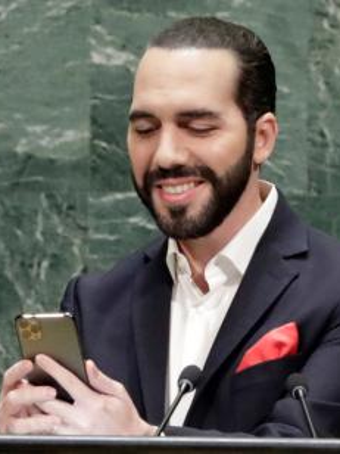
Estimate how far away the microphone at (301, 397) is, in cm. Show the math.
Opposite edges: (293, 373), (314, 438)
True size across the line of sight ≈ 11.3 cm
Apparent size = √((314 − 293)² + (438 − 373)²) = 68 px
Focal length ≈ 2940 px
Distance from the camera = focal length × true size ÷ apparent size = 2940 × 11.3 ÷ 68 = 488.6 cm
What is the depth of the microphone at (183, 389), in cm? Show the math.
Opposite edges: (192, 364), (160, 435)
True size across the line of sight ≈ 12.8 cm
Apparent size = √((192 − 160)² + (435 − 364)²) = 78 px
Distance from the camera = focal length × true size ÷ apparent size = 2940 × 12.8 ÷ 78 = 482.5 cm
